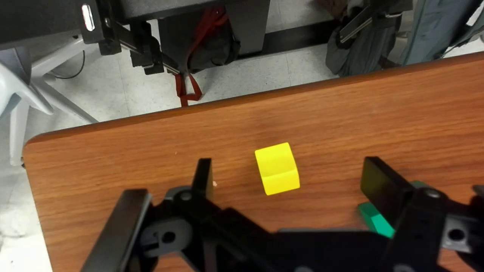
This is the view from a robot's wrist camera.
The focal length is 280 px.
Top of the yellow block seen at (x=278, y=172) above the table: 5.3 cm.
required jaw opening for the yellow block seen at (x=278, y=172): 2.8 cm.
